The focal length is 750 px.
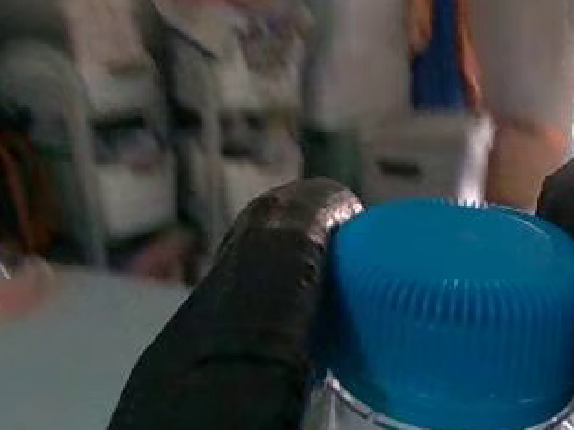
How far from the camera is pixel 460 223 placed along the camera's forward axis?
8.3 cm

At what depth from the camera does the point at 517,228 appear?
8.1 centimetres

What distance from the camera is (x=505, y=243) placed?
7.8cm

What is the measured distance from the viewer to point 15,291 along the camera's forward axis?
1.077 metres

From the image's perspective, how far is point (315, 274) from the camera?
0.076 metres

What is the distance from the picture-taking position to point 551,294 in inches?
2.79

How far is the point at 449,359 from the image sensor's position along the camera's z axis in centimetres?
7.2

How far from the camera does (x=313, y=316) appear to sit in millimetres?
70
